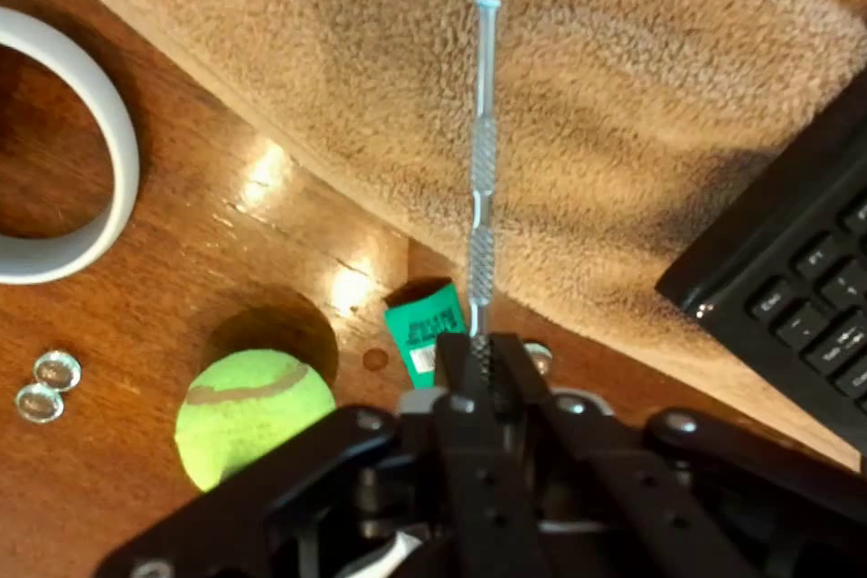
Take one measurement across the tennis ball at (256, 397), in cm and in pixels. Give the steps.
True size ≈ 5.8 cm
Opposite edges: (178, 447), (308, 365)
Size in the image = sqrt((308 - 178)^2 + (447 - 365)^2) = 154 px
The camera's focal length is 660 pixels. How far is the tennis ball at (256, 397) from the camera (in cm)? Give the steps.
Distance from the camera = focal length * true size / size in the image = 660 * 5.8 / 154 = 24.9 cm
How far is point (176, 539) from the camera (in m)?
0.090
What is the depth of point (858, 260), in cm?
22.1
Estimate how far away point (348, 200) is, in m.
0.258
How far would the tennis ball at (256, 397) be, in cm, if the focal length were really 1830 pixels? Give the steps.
Distance from the camera = focal length * true size / size in the image = 1830 * 5.8 / 154 = 68.9 cm
